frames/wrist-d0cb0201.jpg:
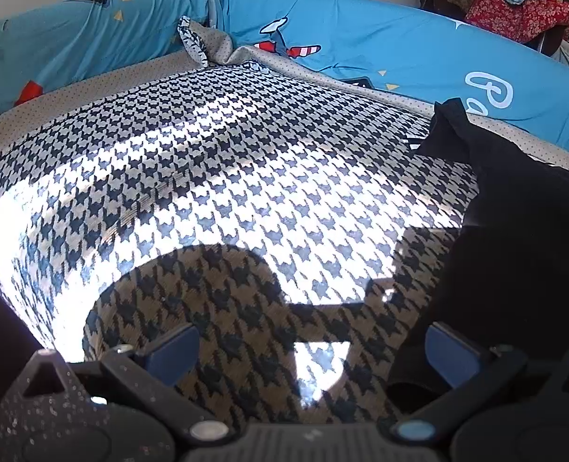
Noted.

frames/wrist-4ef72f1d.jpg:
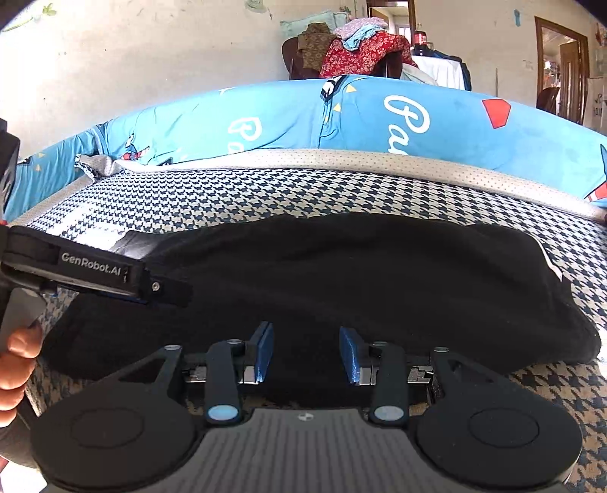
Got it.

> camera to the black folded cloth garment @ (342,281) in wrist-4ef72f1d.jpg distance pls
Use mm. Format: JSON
{"answer_mm": 226}
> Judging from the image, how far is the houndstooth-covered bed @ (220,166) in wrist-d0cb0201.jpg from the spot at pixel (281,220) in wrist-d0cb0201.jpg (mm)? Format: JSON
{"answer_mm": 101}
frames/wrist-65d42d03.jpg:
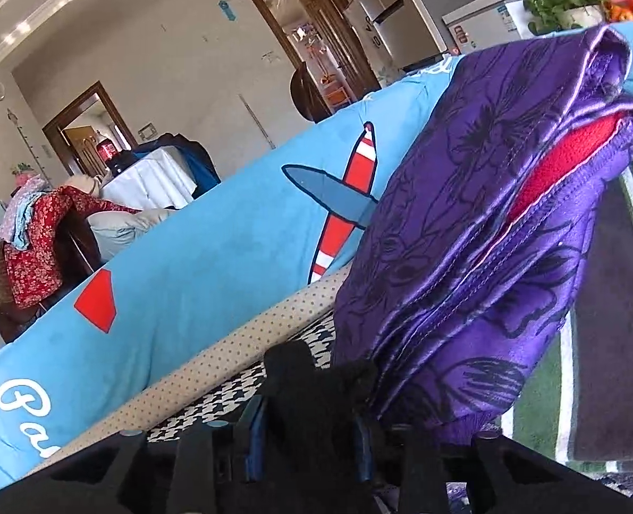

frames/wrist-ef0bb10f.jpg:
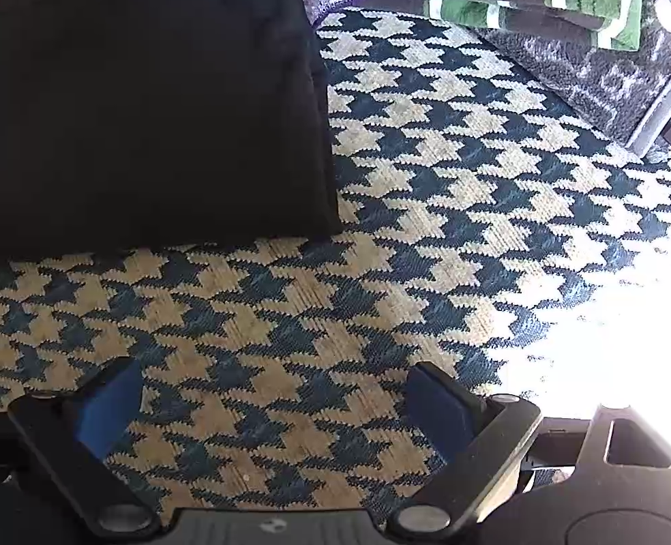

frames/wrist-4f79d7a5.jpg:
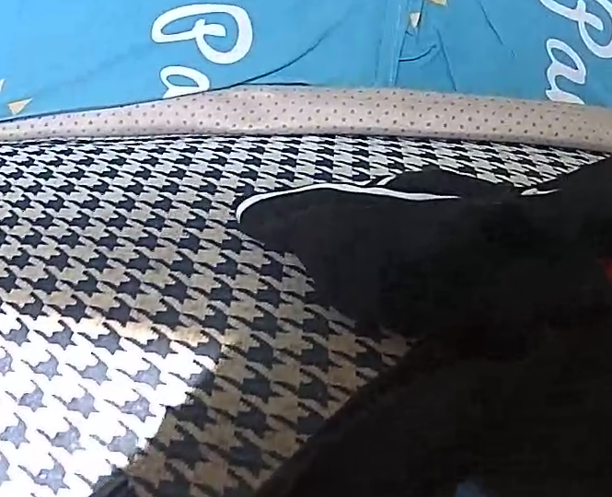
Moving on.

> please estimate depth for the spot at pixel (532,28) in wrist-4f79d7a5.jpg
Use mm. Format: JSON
{"answer_mm": 535}
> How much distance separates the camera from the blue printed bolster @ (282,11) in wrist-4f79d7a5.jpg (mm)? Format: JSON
{"answer_mm": 536}
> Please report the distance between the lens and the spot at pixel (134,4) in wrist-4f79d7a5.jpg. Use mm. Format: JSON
{"answer_mm": 535}
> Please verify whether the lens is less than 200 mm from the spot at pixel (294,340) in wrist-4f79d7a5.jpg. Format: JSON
{"answer": false}
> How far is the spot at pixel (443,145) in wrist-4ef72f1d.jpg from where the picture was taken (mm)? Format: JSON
{"answer_mm": 412}
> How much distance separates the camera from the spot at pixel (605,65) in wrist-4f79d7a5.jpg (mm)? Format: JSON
{"answer_mm": 538}
